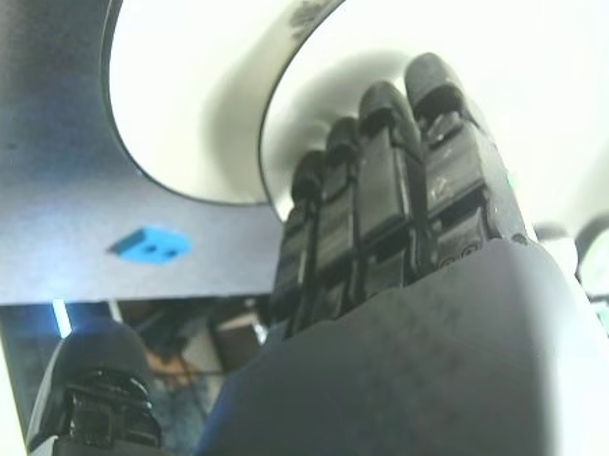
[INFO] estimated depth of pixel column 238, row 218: 0.30 metres
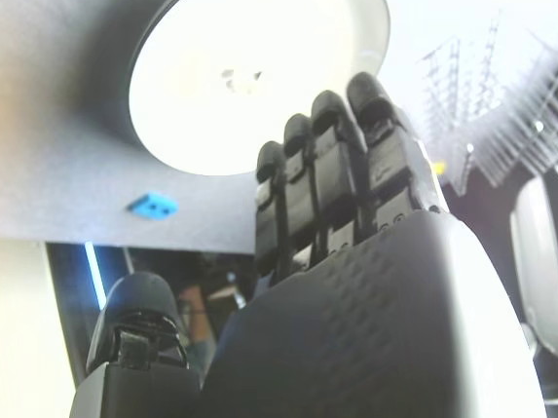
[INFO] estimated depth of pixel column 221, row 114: 0.27 metres
